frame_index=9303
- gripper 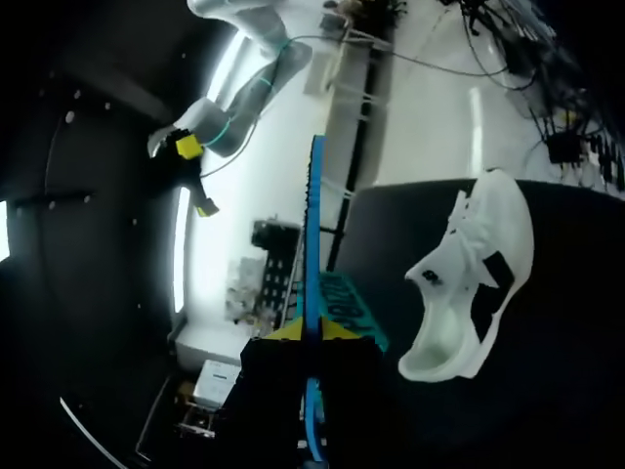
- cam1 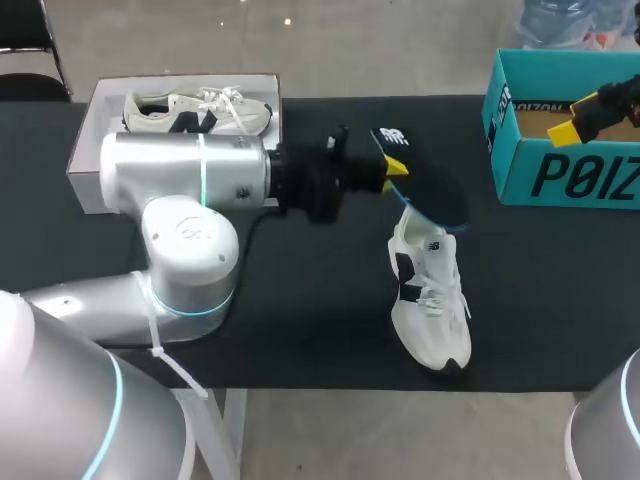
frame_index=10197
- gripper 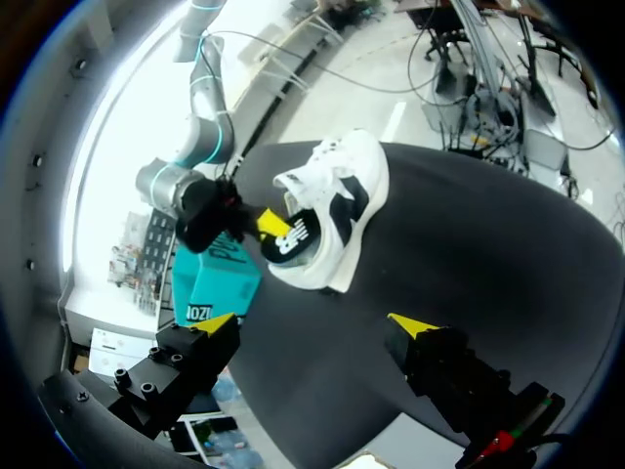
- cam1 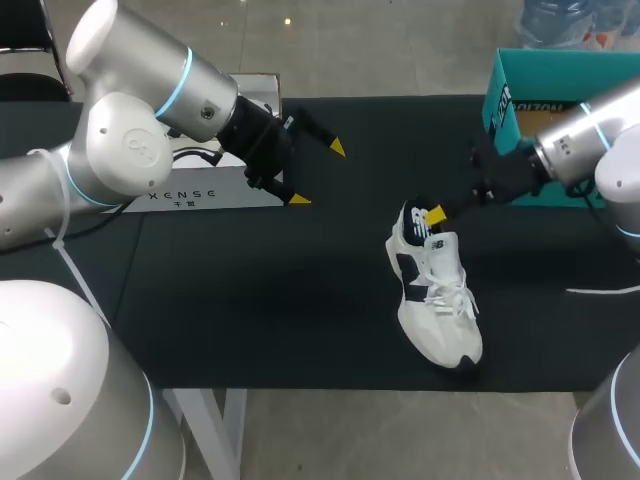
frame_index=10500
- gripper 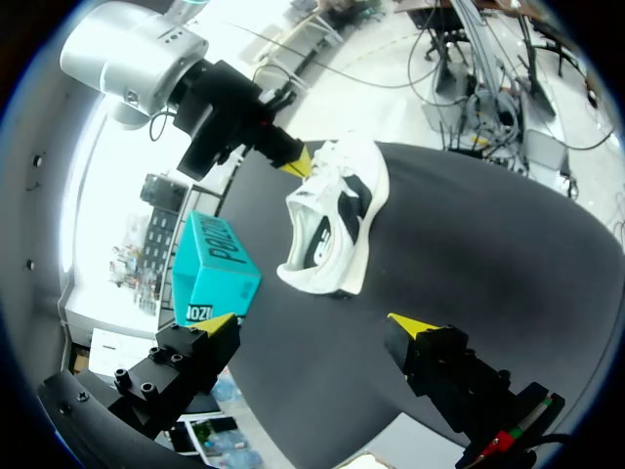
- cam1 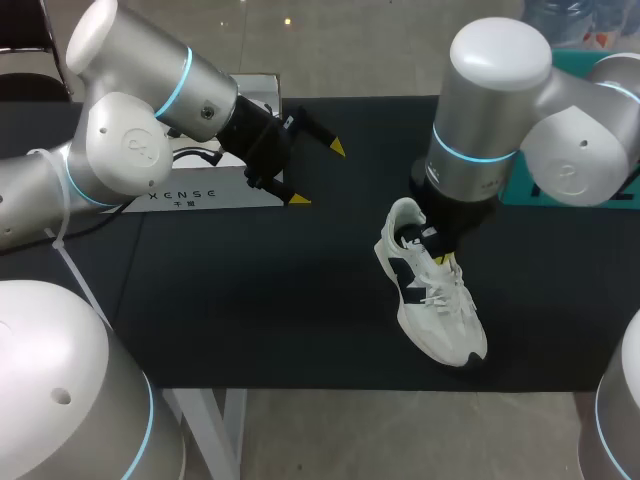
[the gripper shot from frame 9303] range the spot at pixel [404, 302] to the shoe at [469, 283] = 0.8 ft.
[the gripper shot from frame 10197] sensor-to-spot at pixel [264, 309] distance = 1.5 ft.
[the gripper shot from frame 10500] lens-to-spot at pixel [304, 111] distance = 7.2 ft.
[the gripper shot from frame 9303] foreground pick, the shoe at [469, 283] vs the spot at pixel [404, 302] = The shoe at [469, 283].
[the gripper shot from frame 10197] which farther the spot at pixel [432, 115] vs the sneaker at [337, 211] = The spot at pixel [432, 115].
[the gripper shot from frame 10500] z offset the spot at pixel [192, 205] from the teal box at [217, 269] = 7.3 ft.
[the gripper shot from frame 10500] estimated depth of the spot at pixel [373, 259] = 1.0 ft.
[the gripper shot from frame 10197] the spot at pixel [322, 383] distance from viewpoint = 1.0 ft.
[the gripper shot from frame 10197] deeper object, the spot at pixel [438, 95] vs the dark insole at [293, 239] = The spot at pixel [438, 95].
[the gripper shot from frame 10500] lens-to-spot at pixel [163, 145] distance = 6.7 ft.
